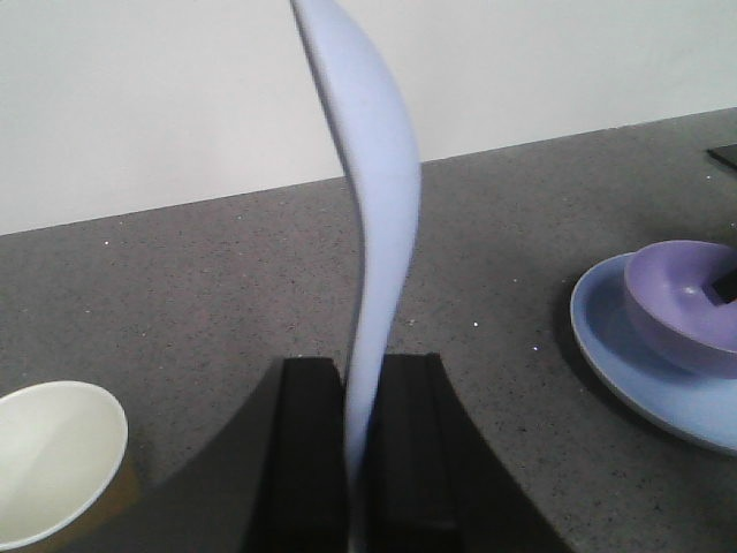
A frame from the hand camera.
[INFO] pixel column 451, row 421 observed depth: 3.6 inches
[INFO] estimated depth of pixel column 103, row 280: 22.6 inches
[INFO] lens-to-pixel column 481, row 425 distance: 17.2 inches
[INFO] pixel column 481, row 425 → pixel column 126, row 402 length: 11.0 inches
